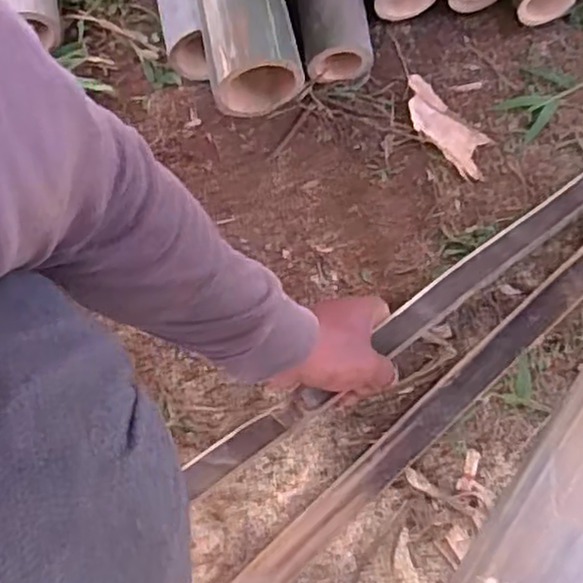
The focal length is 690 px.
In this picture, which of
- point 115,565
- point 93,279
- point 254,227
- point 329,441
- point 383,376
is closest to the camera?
point 115,565

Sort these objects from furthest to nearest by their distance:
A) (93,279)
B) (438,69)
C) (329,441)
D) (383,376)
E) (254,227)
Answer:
1. (438,69)
2. (254,227)
3. (329,441)
4. (383,376)
5. (93,279)

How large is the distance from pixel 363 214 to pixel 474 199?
0.365 feet

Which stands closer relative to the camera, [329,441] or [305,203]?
[329,441]

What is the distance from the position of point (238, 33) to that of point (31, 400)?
0.413 m

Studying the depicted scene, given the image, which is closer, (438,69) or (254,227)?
(254,227)

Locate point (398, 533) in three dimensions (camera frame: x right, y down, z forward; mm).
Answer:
(90, 207, 597)

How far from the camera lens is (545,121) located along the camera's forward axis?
73.6 centimetres

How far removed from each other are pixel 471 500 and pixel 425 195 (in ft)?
0.952

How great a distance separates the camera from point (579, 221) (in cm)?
68.8

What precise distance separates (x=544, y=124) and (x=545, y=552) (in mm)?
458

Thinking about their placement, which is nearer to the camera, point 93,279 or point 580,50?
point 93,279

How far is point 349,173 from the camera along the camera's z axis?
703 mm

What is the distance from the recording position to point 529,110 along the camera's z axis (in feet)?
2.426

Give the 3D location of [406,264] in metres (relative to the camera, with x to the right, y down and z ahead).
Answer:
(0.108, -0.026, 0.671)

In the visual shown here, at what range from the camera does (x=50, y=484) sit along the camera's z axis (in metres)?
0.204

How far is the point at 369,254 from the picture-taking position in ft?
2.199

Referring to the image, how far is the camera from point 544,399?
2.076 feet

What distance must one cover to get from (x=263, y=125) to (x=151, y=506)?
0.543 metres

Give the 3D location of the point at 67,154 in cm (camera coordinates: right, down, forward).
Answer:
(-7.6, -4.7, 22.9)

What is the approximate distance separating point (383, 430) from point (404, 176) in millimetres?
256

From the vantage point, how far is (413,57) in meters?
0.759

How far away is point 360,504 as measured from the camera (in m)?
0.594
